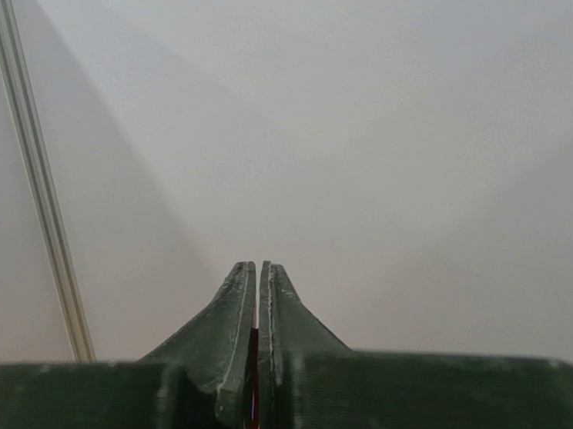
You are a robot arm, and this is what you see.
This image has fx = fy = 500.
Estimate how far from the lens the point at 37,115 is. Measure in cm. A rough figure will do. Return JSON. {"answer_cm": 88}
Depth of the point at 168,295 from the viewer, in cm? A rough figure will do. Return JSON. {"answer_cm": 91}
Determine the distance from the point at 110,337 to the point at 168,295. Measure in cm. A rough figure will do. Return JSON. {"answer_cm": 21}
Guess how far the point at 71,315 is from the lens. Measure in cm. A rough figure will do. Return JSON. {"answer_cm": 102}
